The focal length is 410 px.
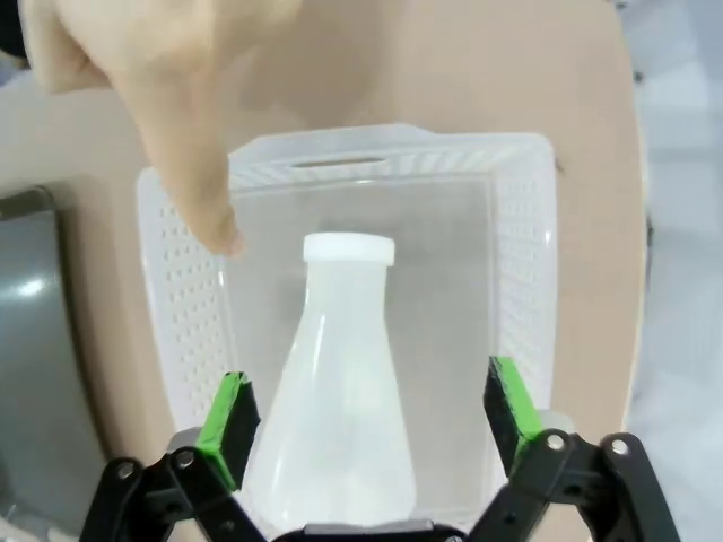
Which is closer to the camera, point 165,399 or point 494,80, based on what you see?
point 494,80

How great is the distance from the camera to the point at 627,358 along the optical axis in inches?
10.69

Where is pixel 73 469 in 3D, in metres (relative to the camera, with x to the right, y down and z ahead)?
(-0.298, 0.193, 0.317)

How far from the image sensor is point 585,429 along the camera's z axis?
0.930 ft

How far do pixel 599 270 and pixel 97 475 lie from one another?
1.580 feet

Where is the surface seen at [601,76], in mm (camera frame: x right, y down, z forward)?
(175, -151, 238)

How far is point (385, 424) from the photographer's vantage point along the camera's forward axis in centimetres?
21.7

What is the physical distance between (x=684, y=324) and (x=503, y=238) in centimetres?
98.9

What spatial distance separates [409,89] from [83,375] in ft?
1.14

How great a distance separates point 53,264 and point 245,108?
213 millimetres

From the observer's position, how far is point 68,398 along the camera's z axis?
301mm

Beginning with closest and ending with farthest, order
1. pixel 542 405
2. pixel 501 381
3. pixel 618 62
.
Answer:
1. pixel 501 381
2. pixel 542 405
3. pixel 618 62

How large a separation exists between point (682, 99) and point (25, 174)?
1229 millimetres

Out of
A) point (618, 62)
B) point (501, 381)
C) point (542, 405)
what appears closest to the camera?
point (501, 381)

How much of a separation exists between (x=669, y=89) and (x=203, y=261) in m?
1.10

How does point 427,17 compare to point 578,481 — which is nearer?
point 578,481

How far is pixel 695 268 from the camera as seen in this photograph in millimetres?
803

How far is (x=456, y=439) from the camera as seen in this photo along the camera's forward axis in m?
0.29

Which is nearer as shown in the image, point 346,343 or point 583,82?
point 346,343

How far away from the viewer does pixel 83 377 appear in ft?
0.96

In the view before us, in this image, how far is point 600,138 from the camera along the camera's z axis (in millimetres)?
246

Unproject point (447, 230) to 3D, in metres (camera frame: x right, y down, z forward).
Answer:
(0.056, -0.033, 0.263)

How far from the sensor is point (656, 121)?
2.728 feet
